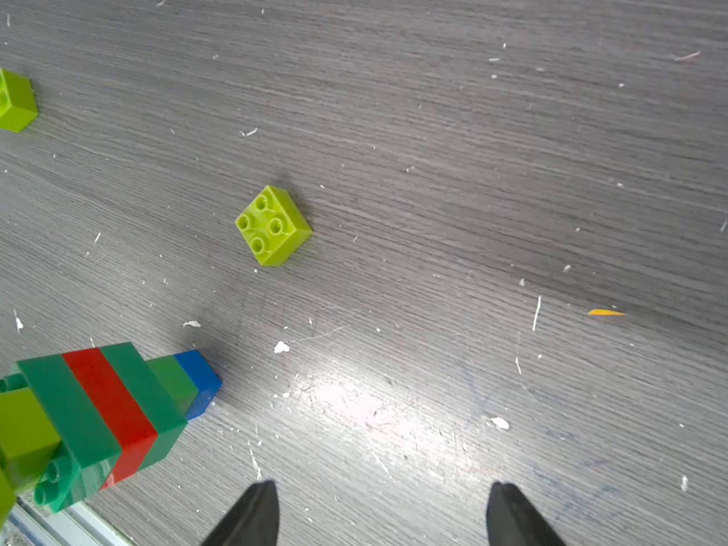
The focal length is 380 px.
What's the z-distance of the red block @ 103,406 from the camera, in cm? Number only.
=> 20.3
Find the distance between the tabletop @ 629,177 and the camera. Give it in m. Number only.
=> 0.167
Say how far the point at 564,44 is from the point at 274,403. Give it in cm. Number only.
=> 25.2
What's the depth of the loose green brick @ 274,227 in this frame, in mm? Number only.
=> 227
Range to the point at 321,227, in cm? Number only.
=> 23.7
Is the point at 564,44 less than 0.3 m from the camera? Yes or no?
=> Yes
